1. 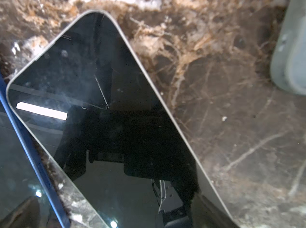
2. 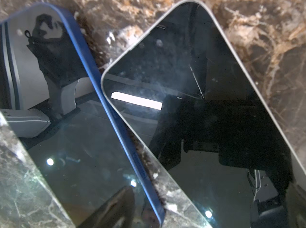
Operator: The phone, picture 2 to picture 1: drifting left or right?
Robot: Left
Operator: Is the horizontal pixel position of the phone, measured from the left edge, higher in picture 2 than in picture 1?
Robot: Yes
